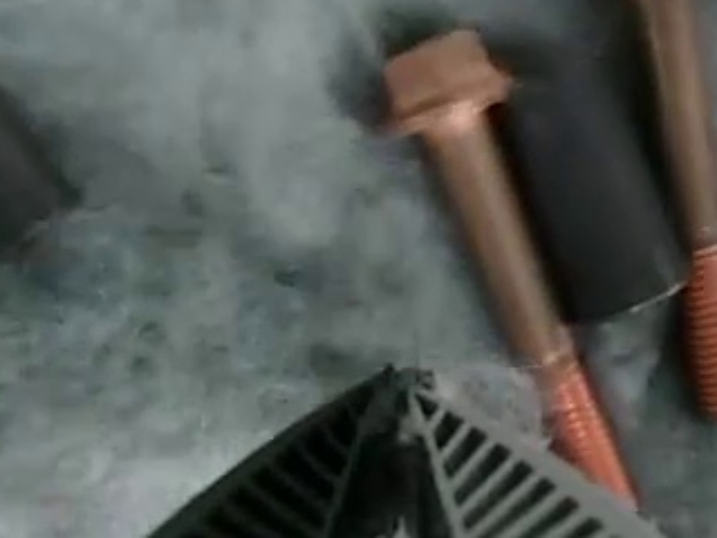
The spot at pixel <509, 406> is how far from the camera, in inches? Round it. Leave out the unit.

6

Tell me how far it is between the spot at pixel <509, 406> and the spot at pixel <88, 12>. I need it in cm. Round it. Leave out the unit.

8

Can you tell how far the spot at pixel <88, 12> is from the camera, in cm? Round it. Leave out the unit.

14

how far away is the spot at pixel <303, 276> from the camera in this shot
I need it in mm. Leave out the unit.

140

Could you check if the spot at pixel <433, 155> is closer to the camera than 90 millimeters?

nope

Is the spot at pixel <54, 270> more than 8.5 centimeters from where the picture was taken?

yep

